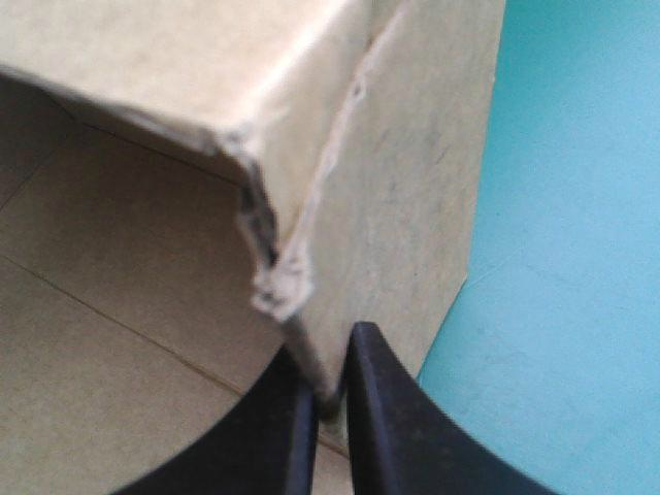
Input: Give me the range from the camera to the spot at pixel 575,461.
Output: About 208 millimeters from the camera.
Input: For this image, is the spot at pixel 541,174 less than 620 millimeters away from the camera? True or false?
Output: true
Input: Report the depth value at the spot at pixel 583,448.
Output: It's roughly 210 millimeters from the lens.
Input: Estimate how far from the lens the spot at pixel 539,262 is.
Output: Somewhere near 246 millimeters.
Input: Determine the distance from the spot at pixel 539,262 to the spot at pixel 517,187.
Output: Roughly 42 millimeters in a straight line.
